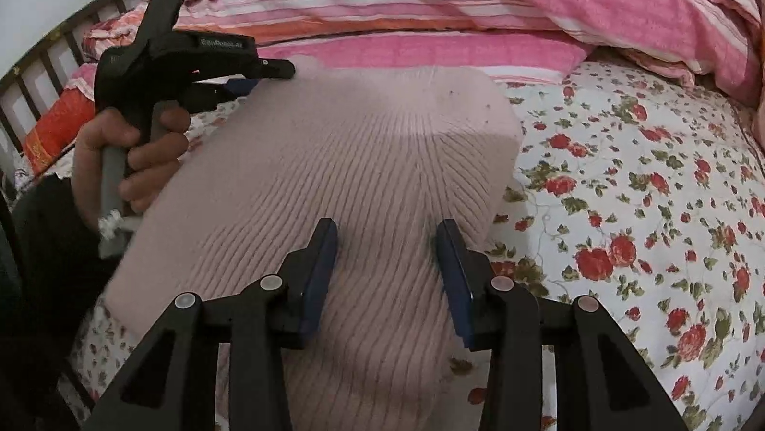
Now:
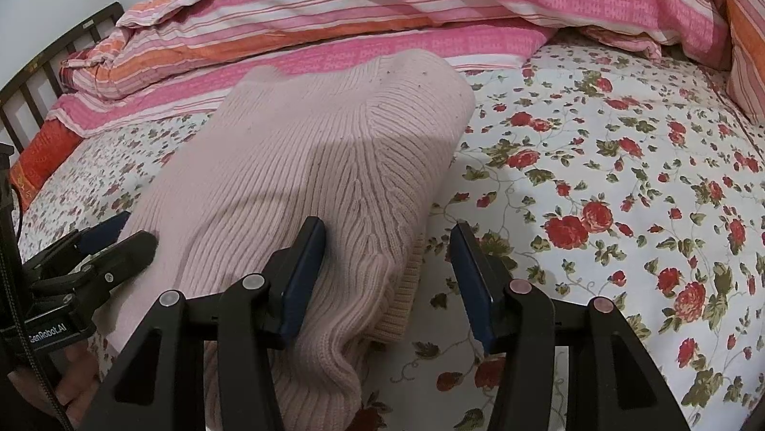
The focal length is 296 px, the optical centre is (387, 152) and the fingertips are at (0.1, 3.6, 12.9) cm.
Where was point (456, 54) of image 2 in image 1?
[498, 64]
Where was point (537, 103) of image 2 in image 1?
[575, 125]
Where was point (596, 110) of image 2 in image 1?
[631, 139]
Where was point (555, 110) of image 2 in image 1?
[593, 135]
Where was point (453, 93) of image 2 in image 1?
[506, 117]
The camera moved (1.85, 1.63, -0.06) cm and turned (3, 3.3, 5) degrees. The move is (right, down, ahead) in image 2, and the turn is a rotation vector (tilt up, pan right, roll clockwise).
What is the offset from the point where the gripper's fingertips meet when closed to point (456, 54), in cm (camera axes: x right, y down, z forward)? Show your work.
In image 1: (498, 64)
Lens distortion: too large to triangulate
Depth by eye ≈ 28.7 cm
Right of the camera ≈ 7.1 cm
Down from the camera ≈ -10.1 cm
Offset = (right, down, depth) - fingertips = (7.1, -10.1, 28.7) - (0.1, 3.6, 12.9) = (7.0, -13.7, 15.8) cm
If I closed now, would that point be between the fingertips? no
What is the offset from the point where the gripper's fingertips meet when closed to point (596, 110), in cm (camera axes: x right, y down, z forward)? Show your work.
In image 1: (631, 139)
Lens distortion: large, but it mostly cancels out here
With the camera's turn undone = (631, 139) rotated by (-3, -3.3, -5) degrees = (602, 135)
Disparity in y = 135 - 110 = 25 px
Pixels from centre = 135 - 152 = -17 px
Depth = (focal length * move down - pixels from centre * move ahead) / disparity = (296 * 1.63 - (-17) * (-0.06)) / 25 = (482.48 - 1.02) / 25 = 481.46 / 25 = 19.3 cm
Right of the camera ≈ 16.8 cm
Down from the camera ≈ -3.4 cm
Offset = (right, down, depth) - fingertips = (16.8, -3.4, 19.3) - (0.1, 3.6, 12.9) = (16.7, -7.0, 6.4) cm
If I closed now, would that point be between the fingertips? no
